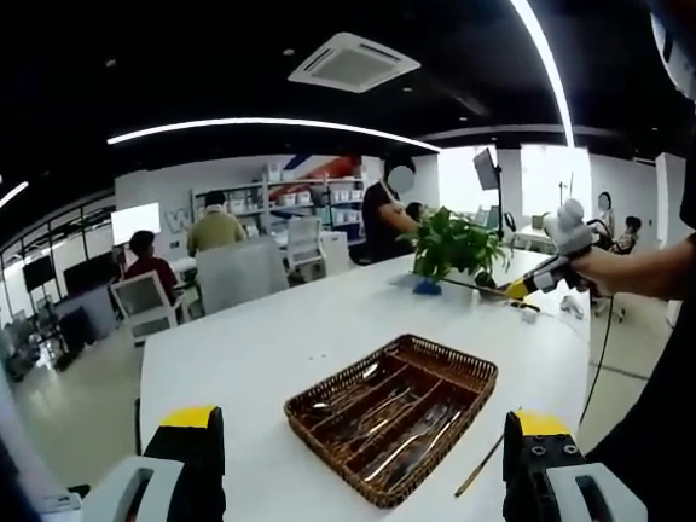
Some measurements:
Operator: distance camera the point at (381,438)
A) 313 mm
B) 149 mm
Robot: A
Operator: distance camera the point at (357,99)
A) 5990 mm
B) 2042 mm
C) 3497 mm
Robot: C
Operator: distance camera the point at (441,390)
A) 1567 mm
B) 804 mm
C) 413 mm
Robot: C
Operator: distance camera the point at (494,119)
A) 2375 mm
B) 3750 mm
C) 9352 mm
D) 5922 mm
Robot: B
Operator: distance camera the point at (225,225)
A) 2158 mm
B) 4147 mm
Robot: A
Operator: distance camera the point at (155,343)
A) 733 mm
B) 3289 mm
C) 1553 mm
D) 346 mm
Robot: A
